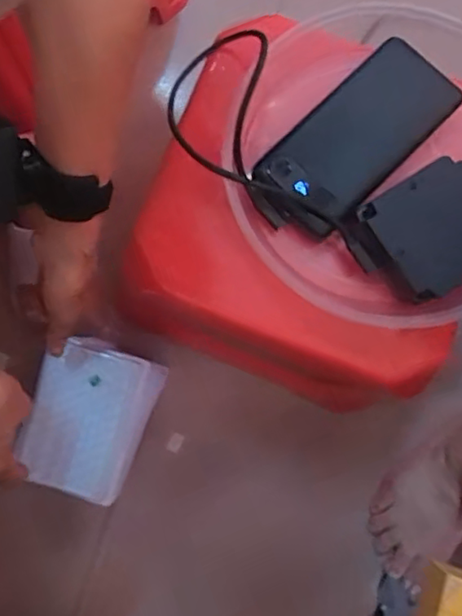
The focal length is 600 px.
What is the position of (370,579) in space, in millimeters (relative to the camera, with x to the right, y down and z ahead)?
(144, 281, 707)

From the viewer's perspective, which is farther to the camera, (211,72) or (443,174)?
(211,72)

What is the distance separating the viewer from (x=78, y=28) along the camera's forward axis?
30.9cm

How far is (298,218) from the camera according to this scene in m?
0.424

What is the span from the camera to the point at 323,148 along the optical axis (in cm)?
43.7

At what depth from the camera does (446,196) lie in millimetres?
405

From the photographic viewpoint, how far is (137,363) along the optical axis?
56.7cm

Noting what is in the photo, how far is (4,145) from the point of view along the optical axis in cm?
37.2

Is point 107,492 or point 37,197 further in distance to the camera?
point 107,492

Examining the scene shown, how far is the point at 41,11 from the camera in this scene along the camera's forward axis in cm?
31.6

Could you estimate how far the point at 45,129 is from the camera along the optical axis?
0.372 metres

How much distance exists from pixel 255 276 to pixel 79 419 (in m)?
0.220

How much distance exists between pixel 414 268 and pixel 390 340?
2.35 inches

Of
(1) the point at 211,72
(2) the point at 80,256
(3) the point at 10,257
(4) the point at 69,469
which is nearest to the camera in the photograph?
(2) the point at 80,256

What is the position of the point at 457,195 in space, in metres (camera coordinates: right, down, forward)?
(0.150, -0.076, 0.405)

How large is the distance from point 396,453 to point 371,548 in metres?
0.118

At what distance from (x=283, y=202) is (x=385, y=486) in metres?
0.391

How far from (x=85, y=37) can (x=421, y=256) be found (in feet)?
0.826

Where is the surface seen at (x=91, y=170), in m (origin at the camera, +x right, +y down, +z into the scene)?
(-0.093, -0.092, 0.384)

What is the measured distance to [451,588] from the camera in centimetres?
20.6

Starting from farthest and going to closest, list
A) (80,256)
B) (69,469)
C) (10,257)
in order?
(10,257), (69,469), (80,256)

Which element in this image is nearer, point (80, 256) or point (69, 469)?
point (80, 256)

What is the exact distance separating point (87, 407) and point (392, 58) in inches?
15.37
